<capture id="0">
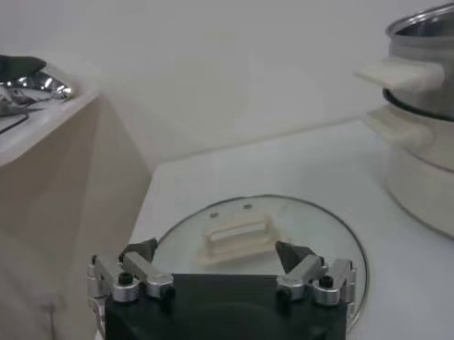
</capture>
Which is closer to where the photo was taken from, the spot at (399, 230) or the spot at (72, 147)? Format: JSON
{"estimate": "spot at (399, 230)"}
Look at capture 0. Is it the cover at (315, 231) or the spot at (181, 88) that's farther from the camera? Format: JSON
{"estimate": "spot at (181, 88)"}
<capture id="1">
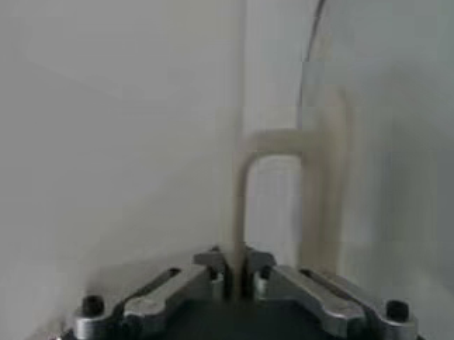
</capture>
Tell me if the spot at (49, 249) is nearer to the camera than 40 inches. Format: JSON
{"estimate": true}
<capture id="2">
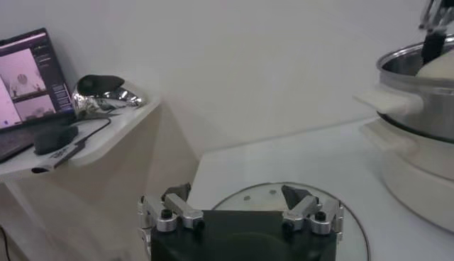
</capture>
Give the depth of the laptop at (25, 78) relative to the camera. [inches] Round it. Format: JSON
{"estimate_in": 25}
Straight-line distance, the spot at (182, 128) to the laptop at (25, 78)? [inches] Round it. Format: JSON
{"estimate_in": 18}
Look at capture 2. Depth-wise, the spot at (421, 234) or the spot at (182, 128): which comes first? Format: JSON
{"estimate": "spot at (421, 234)"}
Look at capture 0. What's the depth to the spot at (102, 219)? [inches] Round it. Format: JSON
{"estimate_in": 31}
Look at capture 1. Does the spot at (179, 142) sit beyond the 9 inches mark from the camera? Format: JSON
{"estimate": true}
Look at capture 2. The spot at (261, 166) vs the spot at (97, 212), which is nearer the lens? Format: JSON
{"estimate": "spot at (261, 166)"}
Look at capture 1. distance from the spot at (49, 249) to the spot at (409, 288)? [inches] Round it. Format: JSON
{"estimate_in": 18}
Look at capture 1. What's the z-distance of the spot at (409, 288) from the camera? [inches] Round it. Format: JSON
{"estimate_in": 9}
